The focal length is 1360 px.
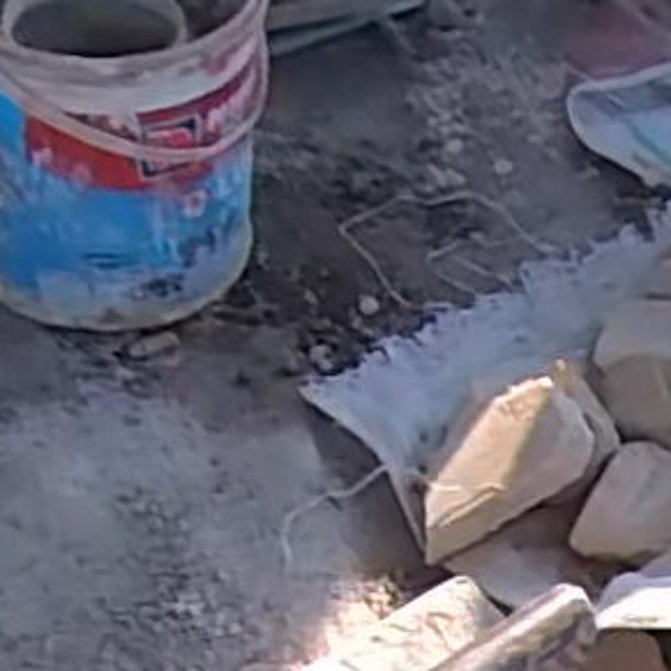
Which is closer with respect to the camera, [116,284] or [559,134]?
[116,284]

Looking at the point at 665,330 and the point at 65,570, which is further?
the point at 665,330

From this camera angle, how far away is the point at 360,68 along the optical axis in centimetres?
102.4

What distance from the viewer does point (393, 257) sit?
878mm

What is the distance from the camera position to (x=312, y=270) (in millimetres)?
856

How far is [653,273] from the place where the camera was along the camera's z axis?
0.862 meters

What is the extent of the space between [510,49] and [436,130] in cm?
11.4

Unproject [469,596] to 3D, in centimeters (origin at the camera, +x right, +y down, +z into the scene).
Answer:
(6.5, 12.8, 65.8)

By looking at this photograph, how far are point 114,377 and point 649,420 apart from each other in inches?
11.98

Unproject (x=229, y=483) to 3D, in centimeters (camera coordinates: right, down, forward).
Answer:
(-5.8, 8.1, 74.8)

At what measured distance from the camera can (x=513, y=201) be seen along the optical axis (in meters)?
0.942

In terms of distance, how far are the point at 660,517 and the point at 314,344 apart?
0.770 feet

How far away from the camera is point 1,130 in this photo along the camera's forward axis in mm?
718

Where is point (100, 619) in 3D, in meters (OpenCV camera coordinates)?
(-0.116, 0.140, 0.673)

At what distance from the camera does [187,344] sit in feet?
2.660

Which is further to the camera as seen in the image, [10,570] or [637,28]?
[637,28]

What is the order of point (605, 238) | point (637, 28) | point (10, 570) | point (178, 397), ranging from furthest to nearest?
point (637, 28) > point (605, 238) > point (178, 397) > point (10, 570)

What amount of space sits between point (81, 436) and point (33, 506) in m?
0.055

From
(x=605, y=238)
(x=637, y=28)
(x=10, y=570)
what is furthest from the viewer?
(x=637, y=28)

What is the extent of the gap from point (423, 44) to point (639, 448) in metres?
0.443

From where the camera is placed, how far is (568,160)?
3.207 feet

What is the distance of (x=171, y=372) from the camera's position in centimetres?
79.7

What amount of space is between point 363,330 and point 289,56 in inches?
10.43
